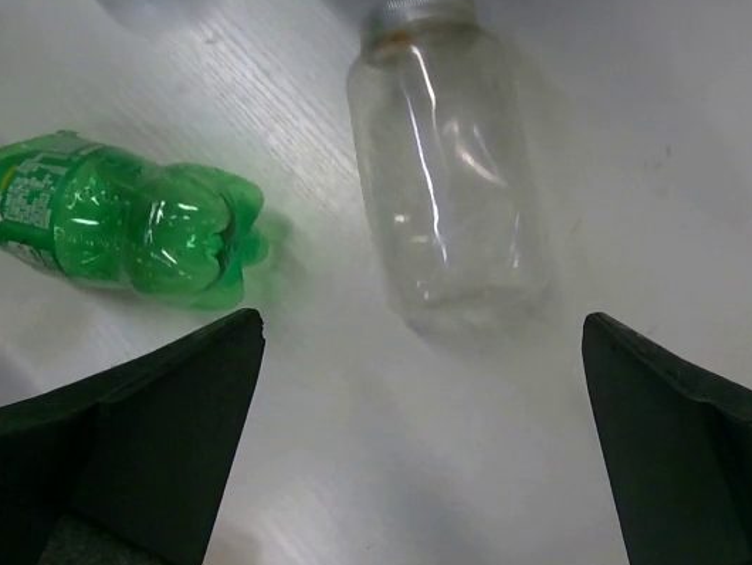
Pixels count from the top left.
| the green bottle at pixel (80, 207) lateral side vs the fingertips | Left |
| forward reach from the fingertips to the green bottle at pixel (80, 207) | 6.9 cm |
